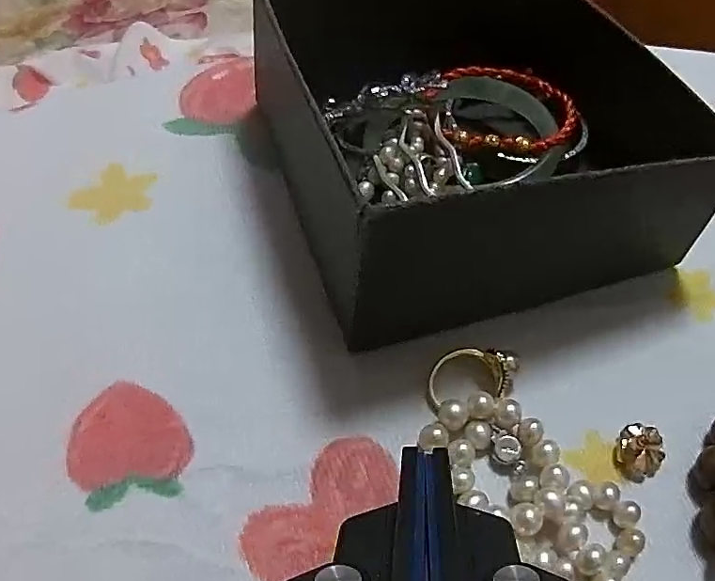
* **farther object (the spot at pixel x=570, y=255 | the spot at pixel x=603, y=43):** The spot at pixel x=603, y=43.
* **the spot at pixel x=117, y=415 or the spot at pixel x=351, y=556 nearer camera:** The spot at pixel x=351, y=556.
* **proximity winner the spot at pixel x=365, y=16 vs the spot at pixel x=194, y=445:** The spot at pixel x=194, y=445.
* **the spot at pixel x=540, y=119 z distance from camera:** 0.202 m.
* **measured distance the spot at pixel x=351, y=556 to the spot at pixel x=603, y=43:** 0.202 m.
